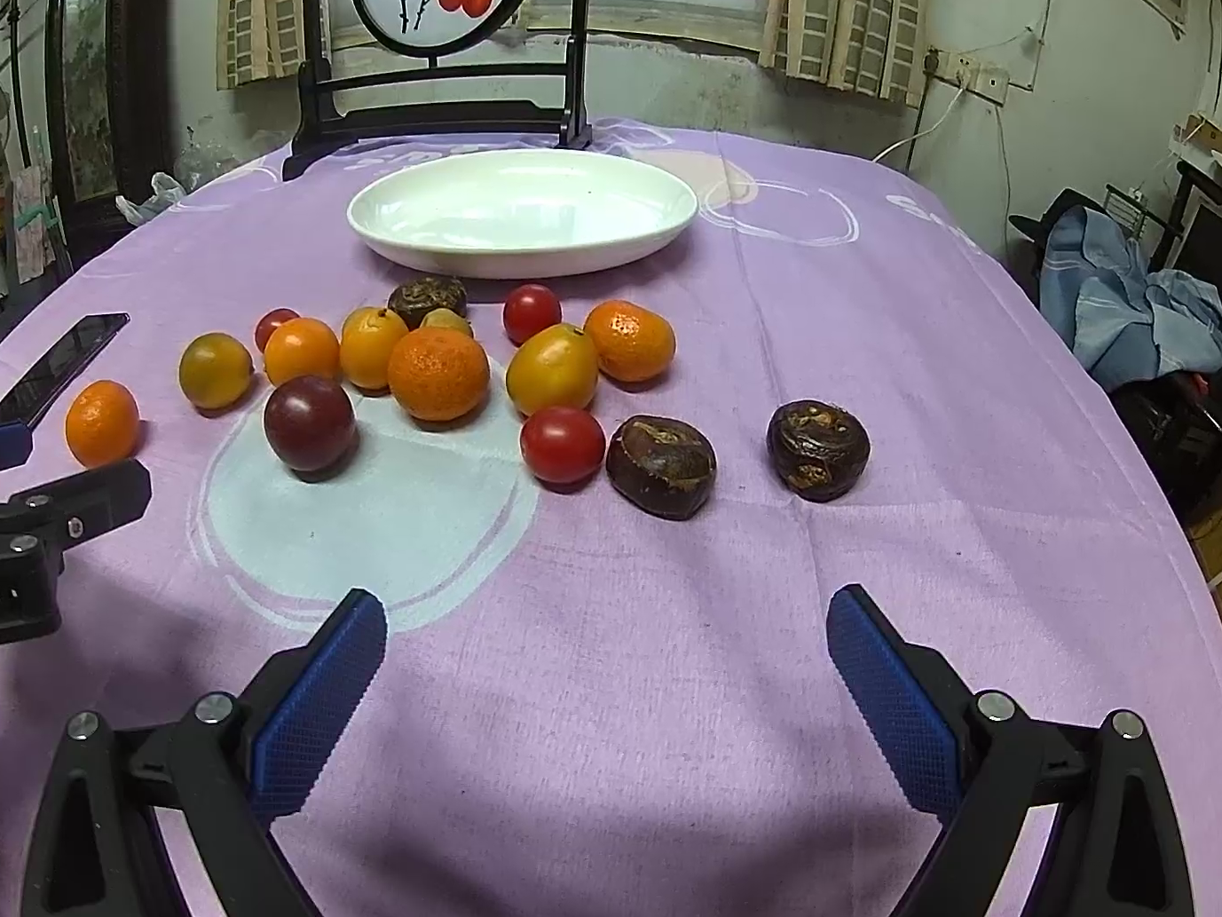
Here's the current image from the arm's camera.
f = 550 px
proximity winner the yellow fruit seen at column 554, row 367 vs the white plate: The yellow fruit
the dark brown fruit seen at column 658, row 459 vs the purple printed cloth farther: The dark brown fruit
